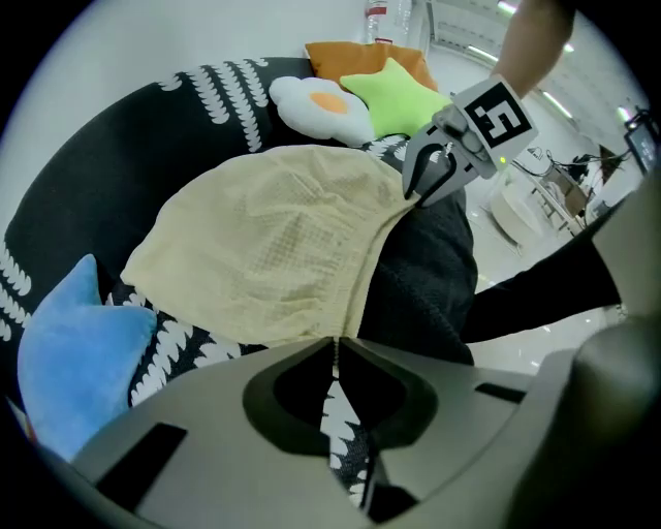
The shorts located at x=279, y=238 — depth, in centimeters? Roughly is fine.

About 17 centimeters

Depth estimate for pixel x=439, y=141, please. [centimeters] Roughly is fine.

About 15 centimeters

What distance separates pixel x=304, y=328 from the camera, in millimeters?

About 137 millimeters

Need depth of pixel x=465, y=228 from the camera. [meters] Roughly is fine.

About 0.25 meters

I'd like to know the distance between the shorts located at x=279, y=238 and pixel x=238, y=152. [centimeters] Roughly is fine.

About 34 centimeters

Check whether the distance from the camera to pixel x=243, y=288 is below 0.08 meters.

No

